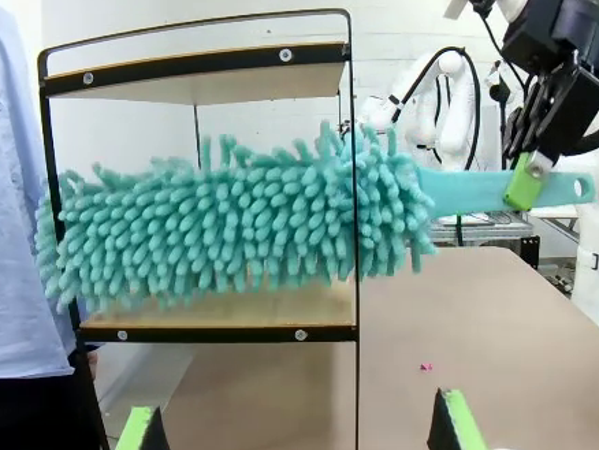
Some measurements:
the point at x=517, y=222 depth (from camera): 198.4 cm
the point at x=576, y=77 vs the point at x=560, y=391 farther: the point at x=560, y=391
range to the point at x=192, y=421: 47.5 cm
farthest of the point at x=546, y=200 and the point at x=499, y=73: the point at x=499, y=73
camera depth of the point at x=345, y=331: 31.5 cm
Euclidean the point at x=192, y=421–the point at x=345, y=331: 25.2 cm
